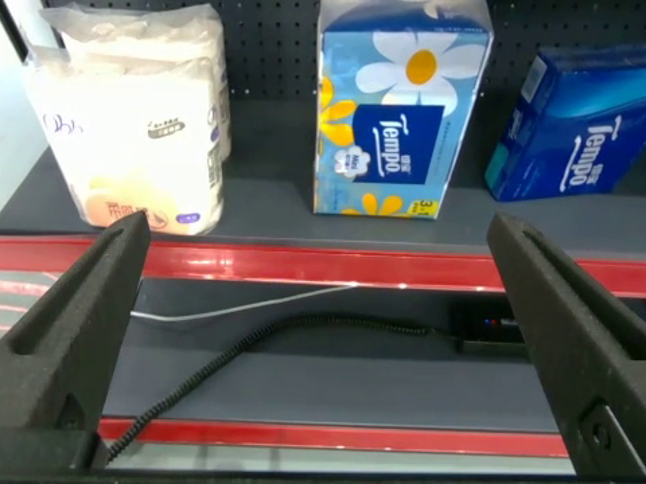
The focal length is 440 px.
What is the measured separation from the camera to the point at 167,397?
28.93 inches

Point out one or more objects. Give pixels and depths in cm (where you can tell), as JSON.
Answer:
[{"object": "wrapped roll pack", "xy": [135, 114], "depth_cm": 36.5}, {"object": "flower-printed tissue pack", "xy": [404, 109], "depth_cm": 39.4}, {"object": "dark blue box", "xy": [600, 114], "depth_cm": 45.0}, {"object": "black cable", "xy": [245, 343]}]

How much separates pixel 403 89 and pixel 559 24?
0.337m

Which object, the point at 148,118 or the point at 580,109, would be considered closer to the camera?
the point at 148,118

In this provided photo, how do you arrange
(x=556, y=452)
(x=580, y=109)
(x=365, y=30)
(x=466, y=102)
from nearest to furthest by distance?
(x=365, y=30)
(x=466, y=102)
(x=580, y=109)
(x=556, y=452)

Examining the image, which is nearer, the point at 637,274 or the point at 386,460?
the point at 637,274

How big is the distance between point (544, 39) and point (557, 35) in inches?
0.60

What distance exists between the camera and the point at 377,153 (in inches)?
16.77

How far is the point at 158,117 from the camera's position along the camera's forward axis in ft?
1.207

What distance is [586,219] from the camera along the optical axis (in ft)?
1.676

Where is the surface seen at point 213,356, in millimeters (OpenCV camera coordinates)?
(-202, 213, 801)

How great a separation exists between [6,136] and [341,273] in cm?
140.1

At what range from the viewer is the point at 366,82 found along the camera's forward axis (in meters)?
0.376

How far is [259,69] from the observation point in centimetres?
61.0

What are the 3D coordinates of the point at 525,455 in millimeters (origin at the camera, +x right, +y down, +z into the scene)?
(330, 350, 753)

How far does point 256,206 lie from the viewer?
49.3 centimetres

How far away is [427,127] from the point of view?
40.6 centimetres

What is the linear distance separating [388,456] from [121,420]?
1.483 feet
